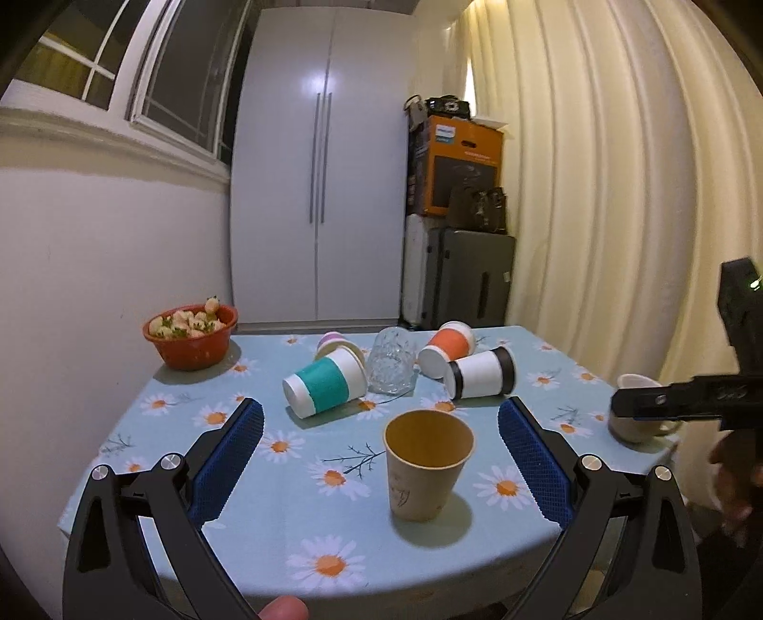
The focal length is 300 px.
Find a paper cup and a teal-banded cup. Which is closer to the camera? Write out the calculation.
Paper cup: pixel (427, 444), depth ~ 23.6 cm
Teal-banded cup: pixel (335, 379), depth ~ 34.5 cm
Compare the depths: 23.6 < 34.5
Answer: paper cup
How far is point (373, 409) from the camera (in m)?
0.376
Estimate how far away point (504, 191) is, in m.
1.357
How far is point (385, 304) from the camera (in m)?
1.799
